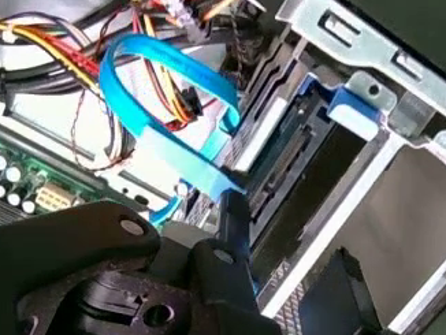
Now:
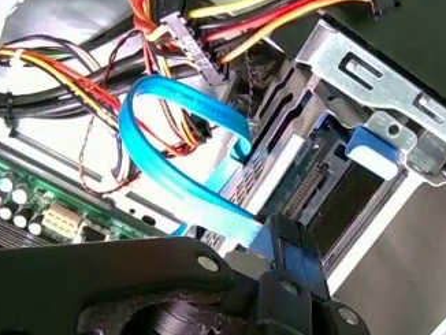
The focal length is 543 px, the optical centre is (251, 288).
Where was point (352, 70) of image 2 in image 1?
[331, 28]
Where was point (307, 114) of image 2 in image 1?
[291, 79]
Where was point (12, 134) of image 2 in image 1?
[7, 113]
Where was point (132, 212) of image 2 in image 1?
[124, 192]
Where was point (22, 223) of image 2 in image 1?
[16, 201]
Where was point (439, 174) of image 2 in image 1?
[420, 137]
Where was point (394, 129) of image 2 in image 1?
[375, 89]
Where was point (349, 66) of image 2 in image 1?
[328, 23]
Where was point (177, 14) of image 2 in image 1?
out of view
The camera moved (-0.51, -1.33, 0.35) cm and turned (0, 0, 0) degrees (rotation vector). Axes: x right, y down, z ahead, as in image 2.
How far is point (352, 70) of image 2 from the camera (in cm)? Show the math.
Match in image 1: (331, 28)
Lens distortion: small
With the camera's turn undone = (331, 28) rotated by (0, 0, 0) degrees = (331, 28)
Disparity in y = 28 − 70 = -42 px
Pixels from centre = 28 − 288 = -260 px
Depth = (focal length × move down − pixels from centre × move ahead) / disparity = (543 × (-1.33) − (-260) × 0.35) / (-42) = (-722.19 − (-91)) / (-42) = -631.19 / (-42) = 15.0 cm
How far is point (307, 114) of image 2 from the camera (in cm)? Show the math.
Match in image 1: (291, 79)
Lens distortion: small
With the camera's turn undone = (291, 79) rotated by (0, 0, 0) degrees = (291, 79)
Disparity in y = 79 − 114 = -35 px
Pixels from centre = 79 − 288 = -209 px
Depth = (focal length × move down − pixels from centre × move ahead) / disparity = (543 × (-1.33) − (-209) × 0.35) / (-35) = (-722.19 − (-73.15)) / (-35) = -649.04 / (-35) = 18.5 cm
